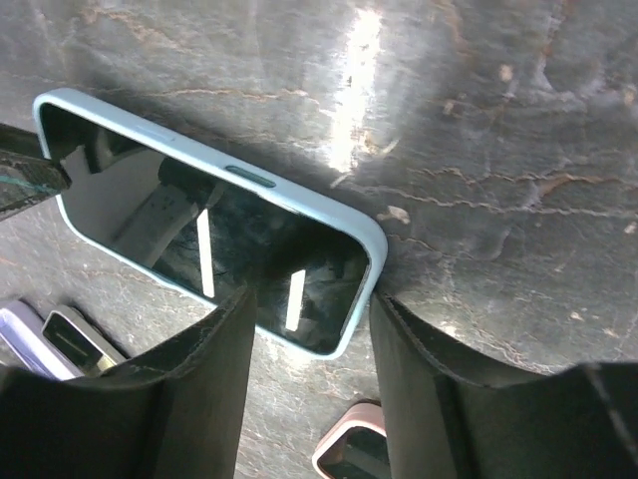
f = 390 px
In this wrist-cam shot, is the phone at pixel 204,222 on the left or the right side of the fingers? Left, as far as I can tell.
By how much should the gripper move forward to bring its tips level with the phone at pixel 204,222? It's 2.4 cm.
